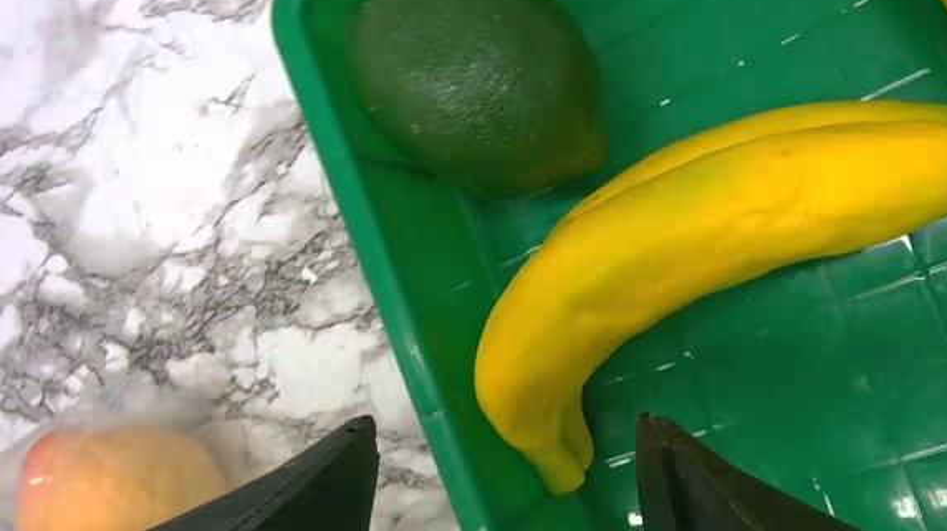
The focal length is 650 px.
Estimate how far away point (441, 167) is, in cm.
19.5
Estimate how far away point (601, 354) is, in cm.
17.8
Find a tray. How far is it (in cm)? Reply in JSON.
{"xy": [881, 382], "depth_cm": 20.4}
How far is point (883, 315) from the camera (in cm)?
20.1
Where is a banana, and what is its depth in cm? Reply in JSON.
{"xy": [767, 204], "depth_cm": 15.0}
